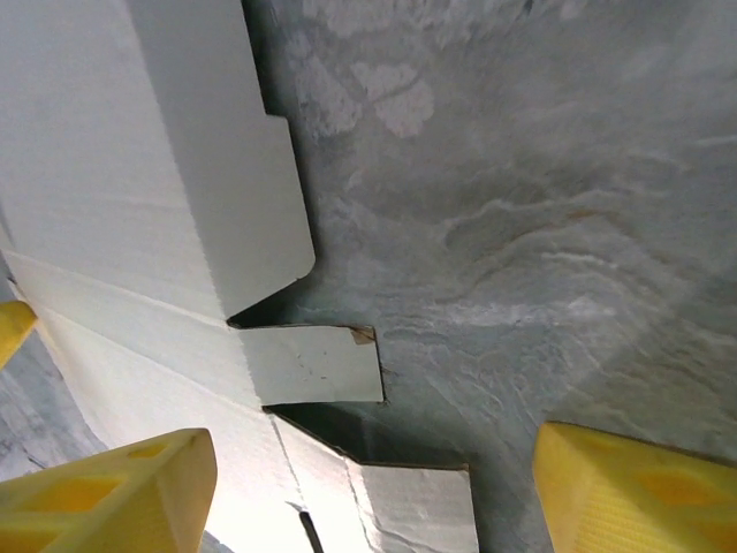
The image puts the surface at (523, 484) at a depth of 10.3 cm.
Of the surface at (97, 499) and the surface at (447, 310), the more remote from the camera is the surface at (447, 310).
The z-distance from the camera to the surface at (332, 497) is 11.9 cm.
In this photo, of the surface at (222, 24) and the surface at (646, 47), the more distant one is the surface at (222, 24).
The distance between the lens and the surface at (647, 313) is 7.0 cm.
